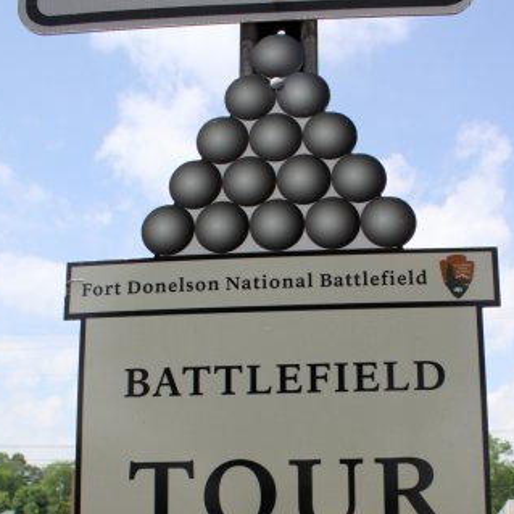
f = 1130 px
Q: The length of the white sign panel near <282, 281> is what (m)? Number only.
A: 0.56
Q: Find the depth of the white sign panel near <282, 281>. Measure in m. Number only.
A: 1.47
